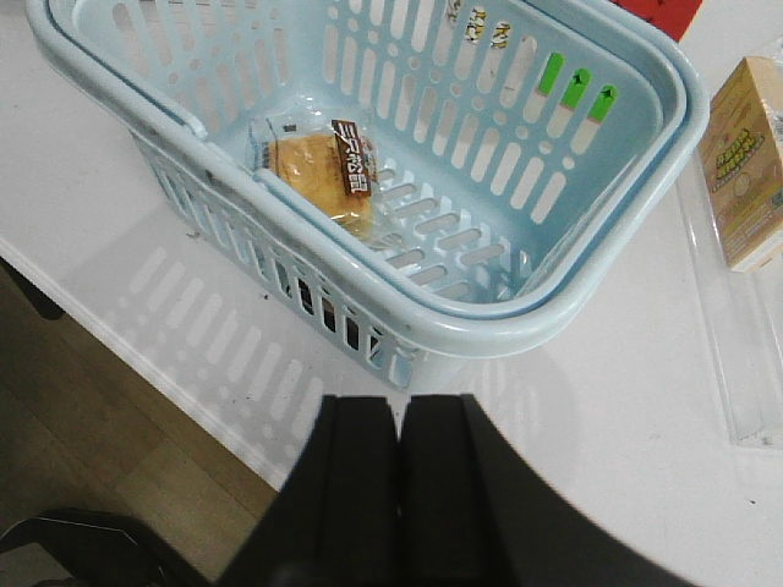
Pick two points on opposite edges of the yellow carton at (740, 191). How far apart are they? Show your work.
Real span ≈ 17.1 cm
Opposite edges: (740, 62), (740, 270)
Span in pixels = 270 − 62 = 208 px
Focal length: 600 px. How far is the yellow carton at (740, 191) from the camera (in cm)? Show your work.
Distance from the camera = focal length × real span ÷ span in pixels = 600 × 17.1 ÷ 208 = 49.3 cm
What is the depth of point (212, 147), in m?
0.272
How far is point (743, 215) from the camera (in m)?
0.471
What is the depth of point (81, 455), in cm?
110.6
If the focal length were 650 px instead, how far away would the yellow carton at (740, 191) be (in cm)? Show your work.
Distance from the camera = focal length × real span ÷ span in pixels = 650 × 17.1 ÷ 208 = 53.4 cm
